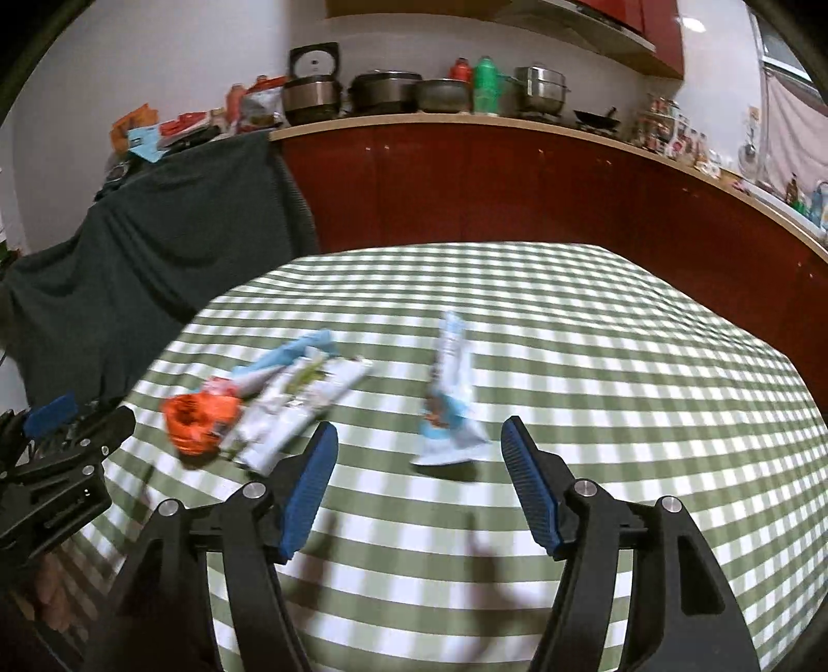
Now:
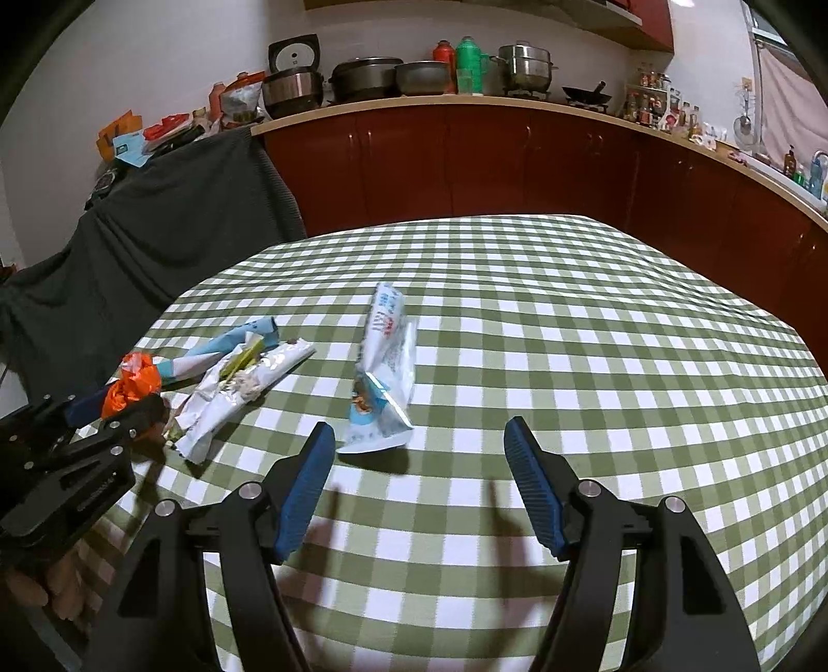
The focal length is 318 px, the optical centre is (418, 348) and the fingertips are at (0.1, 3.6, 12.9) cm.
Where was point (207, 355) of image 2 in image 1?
[269, 368]
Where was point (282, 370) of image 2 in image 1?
[346, 386]
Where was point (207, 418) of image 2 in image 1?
[277, 432]
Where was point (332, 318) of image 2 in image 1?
[388, 338]
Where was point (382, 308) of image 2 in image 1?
[452, 335]
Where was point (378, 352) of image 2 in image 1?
[452, 374]
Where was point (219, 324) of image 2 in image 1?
[265, 335]
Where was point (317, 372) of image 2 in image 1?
[380, 389]
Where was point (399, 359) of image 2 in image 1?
[463, 380]
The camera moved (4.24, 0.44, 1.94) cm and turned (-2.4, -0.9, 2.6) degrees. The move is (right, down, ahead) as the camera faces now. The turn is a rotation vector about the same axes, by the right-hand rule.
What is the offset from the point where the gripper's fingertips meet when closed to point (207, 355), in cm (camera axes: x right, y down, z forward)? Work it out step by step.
In image 1: (269, 368)
Lens distortion: too large to triangulate
Depth ≈ 18.3 cm
Right of the camera ≈ -14.4 cm
Down from the camera ≈ 0.5 cm
Offset = (right, down, depth) − fingertips = (-14.4, 0.5, 18.3) − (0.1, 3.6, 12.9) = (-14.5, -3.1, 5.4) cm
Between the fingers? no
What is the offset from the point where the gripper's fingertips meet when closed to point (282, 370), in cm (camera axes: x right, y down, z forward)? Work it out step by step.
In image 1: (346, 386)
Lens distortion: too large to triangulate
Depth ≈ 18.4 cm
Right of the camera ≈ -8.4 cm
Down from the camera ≈ 1.4 cm
Offset = (right, down, depth) − fingertips = (-8.4, 1.4, 18.4) − (0.1, 3.6, 12.9) = (-8.5, -2.2, 5.5) cm
Between the fingers? no
